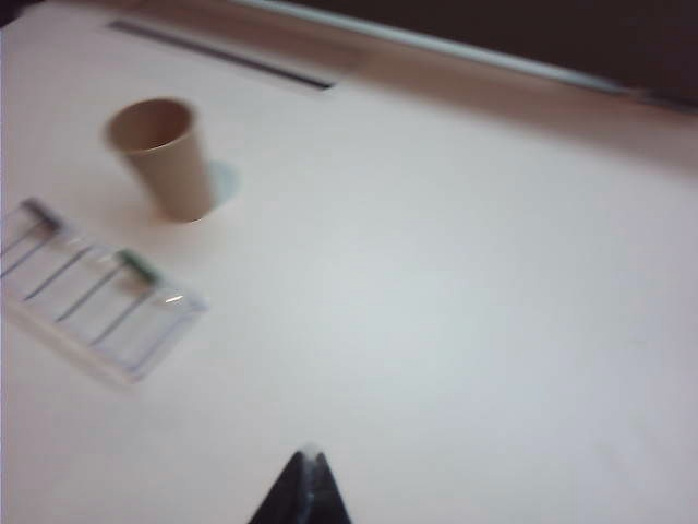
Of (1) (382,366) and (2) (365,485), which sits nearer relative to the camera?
(2) (365,485)

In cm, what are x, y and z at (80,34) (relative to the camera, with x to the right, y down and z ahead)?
(-38.8, -31.9, 70.2)

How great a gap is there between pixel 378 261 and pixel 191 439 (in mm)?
201

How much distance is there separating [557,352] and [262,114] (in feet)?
1.318

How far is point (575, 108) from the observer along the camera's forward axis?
55.3 centimetres

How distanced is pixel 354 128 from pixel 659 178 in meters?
0.308

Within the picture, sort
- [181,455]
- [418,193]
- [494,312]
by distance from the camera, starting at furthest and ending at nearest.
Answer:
[418,193] > [494,312] > [181,455]

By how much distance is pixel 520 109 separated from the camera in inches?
21.89

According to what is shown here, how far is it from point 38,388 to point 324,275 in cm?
22.9

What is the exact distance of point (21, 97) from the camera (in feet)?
1.993

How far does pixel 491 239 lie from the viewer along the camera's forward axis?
440mm

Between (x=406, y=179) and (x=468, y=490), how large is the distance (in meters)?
0.289

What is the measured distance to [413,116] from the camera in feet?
1.824

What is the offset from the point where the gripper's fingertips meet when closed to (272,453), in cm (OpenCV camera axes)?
(-4.6, 9.1, 23.5)

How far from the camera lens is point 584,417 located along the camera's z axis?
338 mm

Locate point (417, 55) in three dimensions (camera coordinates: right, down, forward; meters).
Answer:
(0.079, -0.262, 0.635)

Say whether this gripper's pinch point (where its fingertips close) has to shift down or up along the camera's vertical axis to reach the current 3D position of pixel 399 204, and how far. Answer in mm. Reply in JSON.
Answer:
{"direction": "up", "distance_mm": 90}

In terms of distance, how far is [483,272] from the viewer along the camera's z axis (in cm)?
41.8

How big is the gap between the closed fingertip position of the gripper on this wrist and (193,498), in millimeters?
265

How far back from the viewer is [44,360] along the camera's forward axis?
381mm

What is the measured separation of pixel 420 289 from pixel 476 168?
0.531 ft

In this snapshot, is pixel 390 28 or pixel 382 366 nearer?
pixel 382 366

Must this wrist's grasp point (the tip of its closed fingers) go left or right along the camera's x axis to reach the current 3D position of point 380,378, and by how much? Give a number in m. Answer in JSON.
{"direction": "right", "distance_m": 0.027}

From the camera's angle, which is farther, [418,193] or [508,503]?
[418,193]

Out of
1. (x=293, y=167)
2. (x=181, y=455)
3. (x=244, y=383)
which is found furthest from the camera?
(x=293, y=167)

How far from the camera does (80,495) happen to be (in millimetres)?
320

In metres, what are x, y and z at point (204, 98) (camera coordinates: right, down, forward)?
(-0.179, -0.192, 0.593)
